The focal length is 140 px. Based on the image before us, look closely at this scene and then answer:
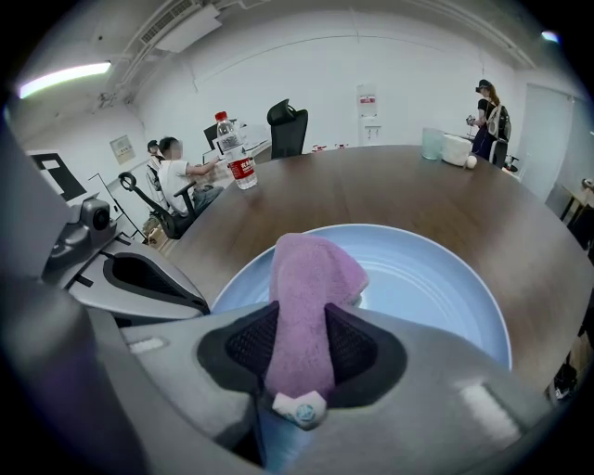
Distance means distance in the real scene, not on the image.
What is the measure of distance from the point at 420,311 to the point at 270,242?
20.1 cm

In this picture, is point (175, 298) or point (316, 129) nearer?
point (175, 298)

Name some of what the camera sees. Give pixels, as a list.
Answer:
- seated person (174, 177)
- standing person (485, 116)
- ceiling air vent (181, 19)

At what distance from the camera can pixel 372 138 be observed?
1.872 metres

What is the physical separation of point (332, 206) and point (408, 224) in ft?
0.421

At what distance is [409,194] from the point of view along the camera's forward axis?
8.99 inches

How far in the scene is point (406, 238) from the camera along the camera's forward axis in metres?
0.127

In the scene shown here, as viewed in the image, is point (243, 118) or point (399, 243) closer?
point (399, 243)

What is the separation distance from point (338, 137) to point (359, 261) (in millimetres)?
2511

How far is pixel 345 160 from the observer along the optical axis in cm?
43.3

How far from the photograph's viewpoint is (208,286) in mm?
173

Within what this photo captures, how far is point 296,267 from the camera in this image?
112 mm

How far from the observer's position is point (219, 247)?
0.231 m

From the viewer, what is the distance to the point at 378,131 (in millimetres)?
1783

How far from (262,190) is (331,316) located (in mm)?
360

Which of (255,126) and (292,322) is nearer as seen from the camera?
(292,322)

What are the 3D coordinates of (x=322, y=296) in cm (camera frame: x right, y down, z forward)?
(1.8, 4.7, 10.1)

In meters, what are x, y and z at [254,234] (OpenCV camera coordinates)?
(-0.077, 0.001, 0.236)
